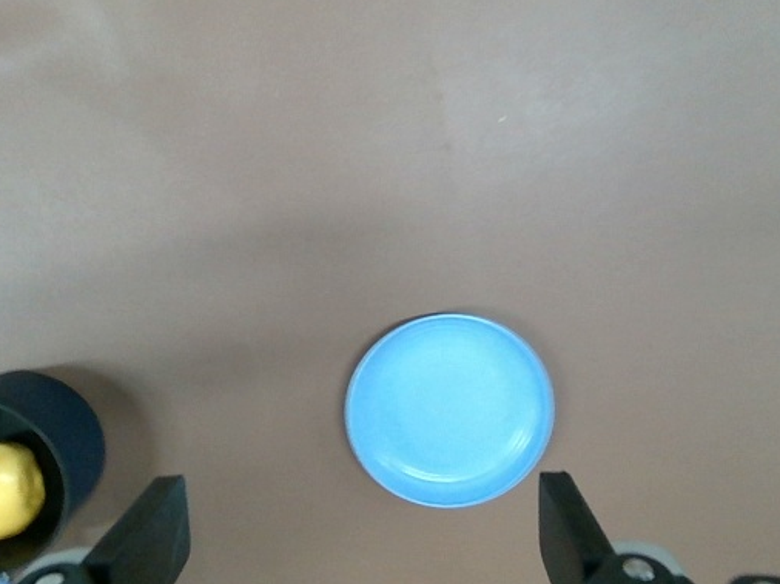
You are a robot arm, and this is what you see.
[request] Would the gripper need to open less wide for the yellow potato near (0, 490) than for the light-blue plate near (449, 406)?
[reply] yes
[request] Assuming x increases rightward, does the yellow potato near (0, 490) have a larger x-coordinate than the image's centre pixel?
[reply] no
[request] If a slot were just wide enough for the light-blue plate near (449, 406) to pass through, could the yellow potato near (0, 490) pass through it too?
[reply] yes
